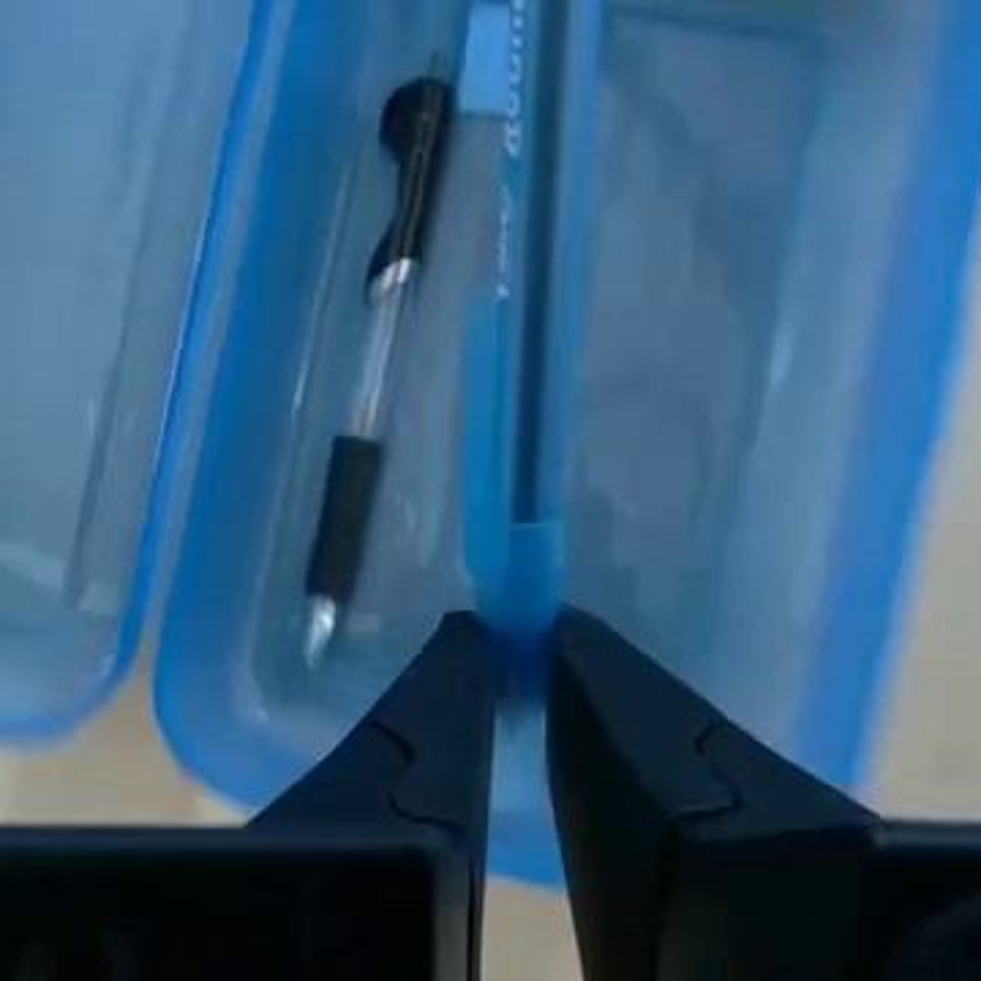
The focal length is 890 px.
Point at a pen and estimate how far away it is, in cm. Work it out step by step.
Location: (418, 107)
Opposite edges: (307, 663), (425, 78)
Size in the image = √((425 - 307)² + (663 - 78)²) = 597 px
Real size ≈ 13.8 cm
Depth = focal length × real size / size in the image = 890 × 13.8 / 597 = 20.6 cm
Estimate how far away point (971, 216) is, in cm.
19.8
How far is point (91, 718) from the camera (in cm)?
20.6
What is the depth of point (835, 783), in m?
0.20
